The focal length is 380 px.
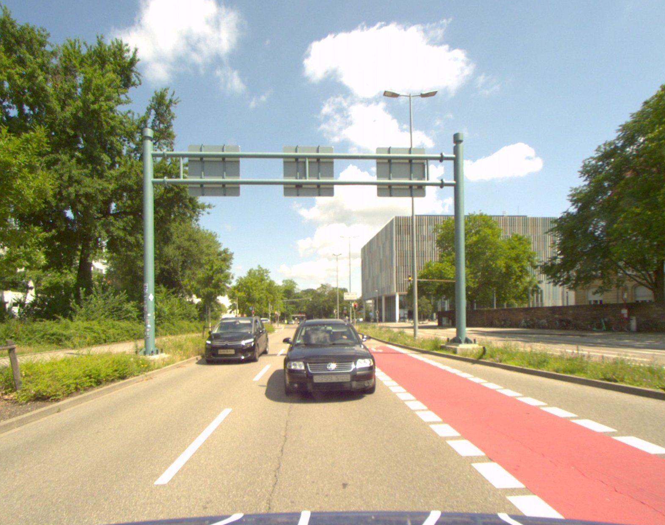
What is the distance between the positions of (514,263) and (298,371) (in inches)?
1932

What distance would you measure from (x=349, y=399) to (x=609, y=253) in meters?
28.8

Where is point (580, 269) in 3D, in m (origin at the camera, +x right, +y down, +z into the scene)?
(21.03, 0.89, 34.66)

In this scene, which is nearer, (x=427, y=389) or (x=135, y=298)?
(x=427, y=389)

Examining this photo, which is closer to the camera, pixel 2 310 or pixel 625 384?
pixel 625 384

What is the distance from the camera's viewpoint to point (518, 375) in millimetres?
9142

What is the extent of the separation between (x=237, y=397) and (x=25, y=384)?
4.17 m

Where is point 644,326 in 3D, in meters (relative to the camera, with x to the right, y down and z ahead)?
(23.15, 5.02, 29.99)

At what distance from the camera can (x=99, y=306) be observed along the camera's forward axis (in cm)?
2004

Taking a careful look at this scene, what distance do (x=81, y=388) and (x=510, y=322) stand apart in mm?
44597

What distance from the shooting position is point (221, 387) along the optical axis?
28.8 ft

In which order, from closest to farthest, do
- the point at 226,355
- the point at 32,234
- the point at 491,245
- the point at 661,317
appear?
the point at 32,234, the point at 226,355, the point at 661,317, the point at 491,245

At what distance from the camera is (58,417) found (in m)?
6.07

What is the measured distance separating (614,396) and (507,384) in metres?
1.94

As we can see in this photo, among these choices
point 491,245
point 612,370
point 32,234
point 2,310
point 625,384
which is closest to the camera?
point 32,234

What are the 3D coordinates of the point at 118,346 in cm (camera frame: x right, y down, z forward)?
(-1134, 441, 1902)

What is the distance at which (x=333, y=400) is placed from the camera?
7.13 m

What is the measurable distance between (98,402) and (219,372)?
4263mm

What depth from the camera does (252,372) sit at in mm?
11273

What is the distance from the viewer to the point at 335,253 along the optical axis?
78.3m

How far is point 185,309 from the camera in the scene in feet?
112

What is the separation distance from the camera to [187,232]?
36.5 m

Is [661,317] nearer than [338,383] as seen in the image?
No
